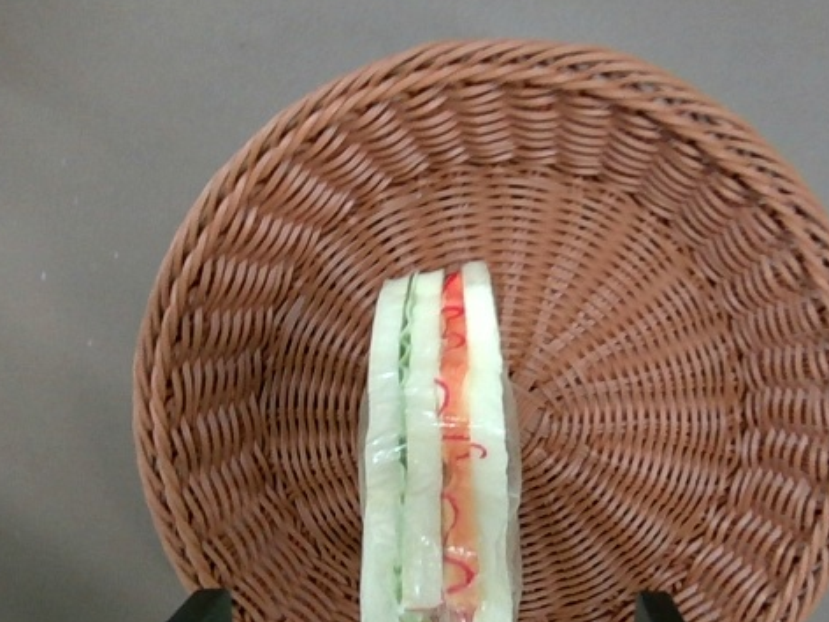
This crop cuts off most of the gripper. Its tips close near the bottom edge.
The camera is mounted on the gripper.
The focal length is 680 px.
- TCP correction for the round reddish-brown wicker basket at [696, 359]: 0.105 m to the right, then 0.039 m up
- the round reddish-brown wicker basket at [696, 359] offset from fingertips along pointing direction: 0.148 m
